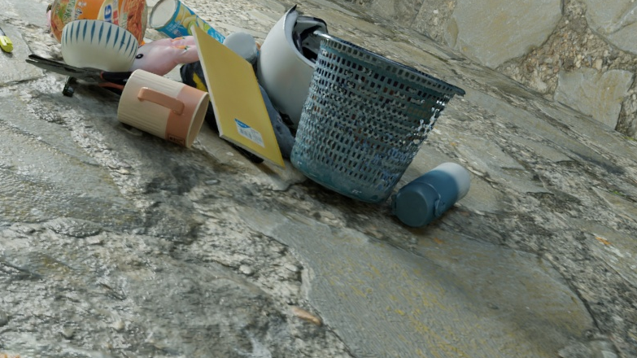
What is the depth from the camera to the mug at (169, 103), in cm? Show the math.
Edges: (121, 92), (203, 122)
Real span parallel to the image plane ~ 11.9 cm
Span in the image = sqrt((203 - 121)**2 + (122 - 92)**2) = 87 px
Focal length ~ 750 px
Distance from the camera = focal length * real span / span in the image = 750 * 11.9 / 87 = 102.6 cm
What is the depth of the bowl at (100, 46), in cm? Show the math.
Edges: (61, 39), (137, 50)
Real span parallel to the image plane ~ 11.7 cm
Span in the image = sqrt((137 - 61)**2 + (50 - 39)**2) = 77 px
Distance from the camera = focal length * real span / span in the image = 750 * 11.7 / 77 = 114.0 cm
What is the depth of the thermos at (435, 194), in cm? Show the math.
Edges: (397, 218), (467, 170)
Real span parallel to the image plane ~ 12.6 cm
Span in the image = sqrt((467 - 397)**2 + (218 - 170)**2) = 85 px
Distance from the camera = focal length * real span / span in the image = 750 * 12.6 / 85 = 111.2 cm
